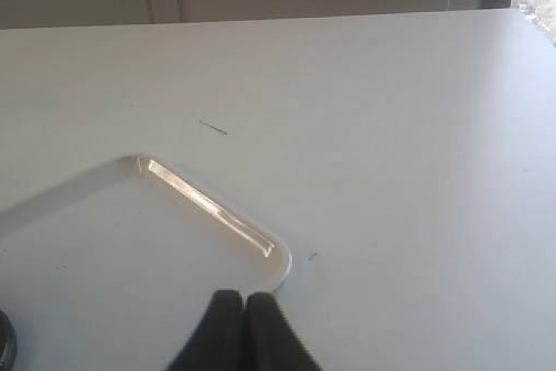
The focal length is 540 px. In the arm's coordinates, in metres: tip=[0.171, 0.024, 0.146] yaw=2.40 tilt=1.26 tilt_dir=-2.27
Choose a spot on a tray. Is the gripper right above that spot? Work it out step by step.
Tray: at (167, 229)
Going straight down, the gripper lands: below the picture
Error right in the picture ≈ -0.068 m
Error up in the picture ≈ 0.202 m
Picture right, in the arm's axes = (cos(yaw), sin(yaw)) = (cos(2.40), sin(2.40)) = (-0.737, 0.675)
Picture up, in the arm's axes = (-sin(yaw), cos(yaw)) = (-0.675, -0.737)
Move = error right × picture right + error up × picture up = -0.068 × (-0.737, 0.675) + 0.202 × (-0.675, -0.737) = (-0.086, -0.195) m
New position = tip + move = (0.171, 0.024) + (-0.086, -0.195) = (0.085, -0.171) m
Length of the move = √((-0.086)² + (-0.195)²) = 0.213 m
Lined up (within 0.02 m)? 0.213 ≥ 0.02, so no
